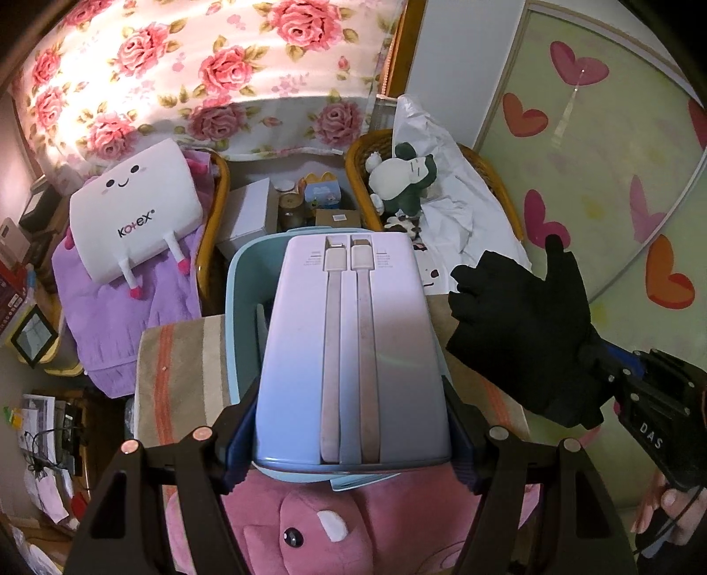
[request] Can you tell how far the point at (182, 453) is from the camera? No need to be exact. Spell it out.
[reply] six centimetres
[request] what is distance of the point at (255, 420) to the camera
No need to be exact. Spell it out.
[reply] nine centimetres
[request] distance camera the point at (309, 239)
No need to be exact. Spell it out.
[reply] fourteen centimetres
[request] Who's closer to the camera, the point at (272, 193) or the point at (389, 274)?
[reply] the point at (389, 274)
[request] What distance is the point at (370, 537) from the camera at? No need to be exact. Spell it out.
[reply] twenty-three centimetres
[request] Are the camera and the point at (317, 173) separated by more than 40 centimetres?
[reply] yep
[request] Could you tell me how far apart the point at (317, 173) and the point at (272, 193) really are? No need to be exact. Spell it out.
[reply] twenty-four centimetres
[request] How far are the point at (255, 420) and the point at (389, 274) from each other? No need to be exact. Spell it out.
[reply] nine centimetres
